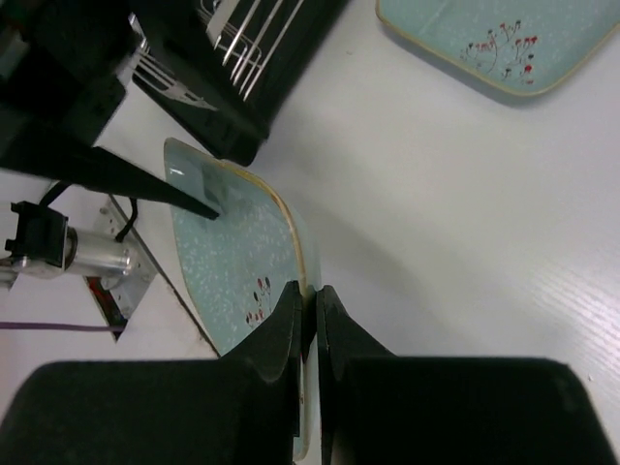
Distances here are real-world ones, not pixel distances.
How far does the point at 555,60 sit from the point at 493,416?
364mm

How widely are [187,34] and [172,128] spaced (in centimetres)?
45.4

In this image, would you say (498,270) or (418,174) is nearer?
(498,270)

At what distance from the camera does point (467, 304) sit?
12.41 inches

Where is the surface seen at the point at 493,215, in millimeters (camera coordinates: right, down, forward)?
(148, -18, 318)

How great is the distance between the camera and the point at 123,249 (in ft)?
1.849

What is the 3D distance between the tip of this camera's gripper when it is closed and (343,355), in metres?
0.069

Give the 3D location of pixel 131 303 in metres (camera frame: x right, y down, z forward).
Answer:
(-0.268, 0.096, 0.547)

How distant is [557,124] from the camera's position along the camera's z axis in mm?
306

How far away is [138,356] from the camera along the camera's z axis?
51.8 centimetres

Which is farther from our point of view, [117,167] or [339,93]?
[339,93]

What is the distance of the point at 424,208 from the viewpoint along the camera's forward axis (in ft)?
1.150

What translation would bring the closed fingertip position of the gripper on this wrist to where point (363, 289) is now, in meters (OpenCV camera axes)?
(0.048, 0.028, 0.218)

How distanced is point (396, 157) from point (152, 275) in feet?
1.230

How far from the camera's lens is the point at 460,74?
14.11 inches

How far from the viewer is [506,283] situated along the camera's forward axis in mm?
303

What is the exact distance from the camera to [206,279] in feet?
0.773

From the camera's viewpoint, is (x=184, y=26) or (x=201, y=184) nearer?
(x=184, y=26)

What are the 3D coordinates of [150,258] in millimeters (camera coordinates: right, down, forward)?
(-242, 30, 551)

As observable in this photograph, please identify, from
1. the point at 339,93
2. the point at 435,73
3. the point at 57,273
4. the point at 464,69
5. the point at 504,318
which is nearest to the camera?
the point at 504,318

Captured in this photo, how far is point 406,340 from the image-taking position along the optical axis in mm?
336

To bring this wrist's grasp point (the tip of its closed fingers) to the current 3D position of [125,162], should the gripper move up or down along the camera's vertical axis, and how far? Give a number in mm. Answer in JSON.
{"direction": "up", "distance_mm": 56}

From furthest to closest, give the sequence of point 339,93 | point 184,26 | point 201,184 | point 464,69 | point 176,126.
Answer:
point 176,126 > point 339,93 > point 464,69 > point 201,184 > point 184,26

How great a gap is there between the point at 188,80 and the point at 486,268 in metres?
0.260

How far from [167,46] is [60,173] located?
72mm

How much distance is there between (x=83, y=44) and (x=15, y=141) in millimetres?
51

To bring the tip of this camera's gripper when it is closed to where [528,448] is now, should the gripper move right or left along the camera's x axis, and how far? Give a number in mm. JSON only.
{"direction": "right", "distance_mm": 20}
